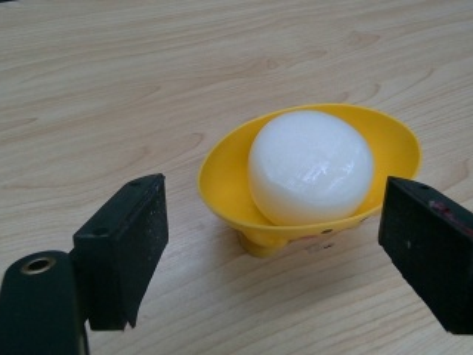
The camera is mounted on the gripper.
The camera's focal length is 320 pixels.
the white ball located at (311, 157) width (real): 63mm.
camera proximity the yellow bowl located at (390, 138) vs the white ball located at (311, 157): The white ball.
